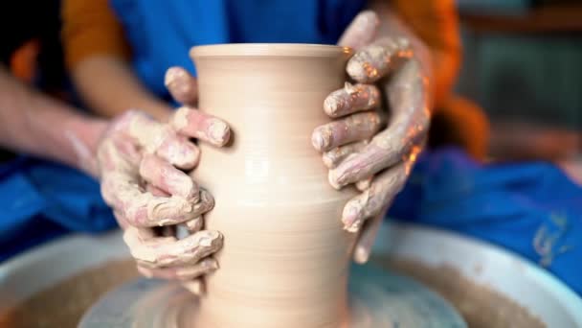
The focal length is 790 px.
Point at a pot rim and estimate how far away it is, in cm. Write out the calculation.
Location: (268, 49)
Endpoints: (190, 51), (352, 51)
Size in pixels = 352 - 190 = 162 px
Actual size ≈ 11.5 cm
Distance = focal length * actual size / size in pixels = 790 * 11.5 / 162 = 56.1 cm
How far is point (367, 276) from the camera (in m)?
0.709
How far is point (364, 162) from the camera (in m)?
0.577
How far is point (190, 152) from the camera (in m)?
0.587
